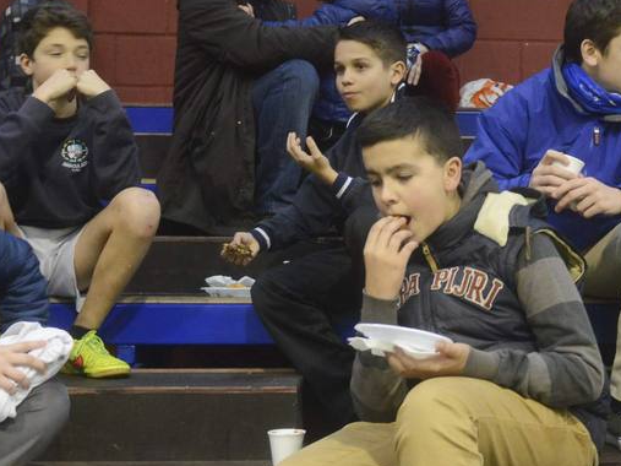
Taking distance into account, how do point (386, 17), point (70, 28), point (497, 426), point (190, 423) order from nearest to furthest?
point (497, 426), point (190, 423), point (70, 28), point (386, 17)

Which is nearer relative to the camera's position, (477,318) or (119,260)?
(477,318)

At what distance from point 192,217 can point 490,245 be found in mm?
1536

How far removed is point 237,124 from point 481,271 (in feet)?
5.26

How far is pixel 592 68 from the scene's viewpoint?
329cm

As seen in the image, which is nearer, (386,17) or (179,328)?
(179,328)

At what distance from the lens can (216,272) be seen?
3.78 metres

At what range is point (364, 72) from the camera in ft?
11.3

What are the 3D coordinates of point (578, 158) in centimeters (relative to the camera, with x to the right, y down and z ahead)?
(65, -18, 323)

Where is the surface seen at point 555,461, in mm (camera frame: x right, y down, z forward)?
(447, 419, 2423)

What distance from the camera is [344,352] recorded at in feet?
10.4

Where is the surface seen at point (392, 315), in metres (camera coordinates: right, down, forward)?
(0.15, 0.15, 2.42)

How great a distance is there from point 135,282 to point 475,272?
60.3 inches

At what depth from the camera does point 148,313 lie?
3413 millimetres

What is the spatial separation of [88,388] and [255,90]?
4.14 feet

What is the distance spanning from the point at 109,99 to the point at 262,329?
77cm

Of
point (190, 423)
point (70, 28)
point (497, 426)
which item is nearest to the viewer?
point (497, 426)

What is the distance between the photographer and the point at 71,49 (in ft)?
12.0

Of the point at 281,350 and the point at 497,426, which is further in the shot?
the point at 281,350

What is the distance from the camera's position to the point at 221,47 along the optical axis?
401 centimetres

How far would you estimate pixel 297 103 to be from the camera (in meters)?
3.93

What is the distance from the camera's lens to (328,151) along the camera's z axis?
3687mm

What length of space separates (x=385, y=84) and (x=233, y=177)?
0.62 metres
